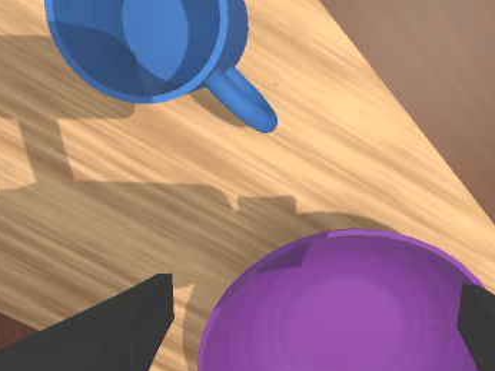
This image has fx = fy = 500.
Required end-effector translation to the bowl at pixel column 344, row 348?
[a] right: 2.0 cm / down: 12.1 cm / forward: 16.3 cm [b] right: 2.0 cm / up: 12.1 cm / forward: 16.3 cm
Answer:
[a]
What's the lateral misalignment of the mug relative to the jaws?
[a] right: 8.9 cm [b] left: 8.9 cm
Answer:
[b]
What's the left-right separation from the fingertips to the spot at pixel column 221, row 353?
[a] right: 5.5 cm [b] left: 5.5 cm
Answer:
[b]
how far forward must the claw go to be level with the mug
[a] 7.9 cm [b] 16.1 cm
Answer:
[b]
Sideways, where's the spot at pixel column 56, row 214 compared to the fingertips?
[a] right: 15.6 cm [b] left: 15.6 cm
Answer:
[b]
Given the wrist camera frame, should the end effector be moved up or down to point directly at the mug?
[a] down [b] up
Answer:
[b]
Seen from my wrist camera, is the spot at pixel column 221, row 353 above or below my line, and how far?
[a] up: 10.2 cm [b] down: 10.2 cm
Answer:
[b]
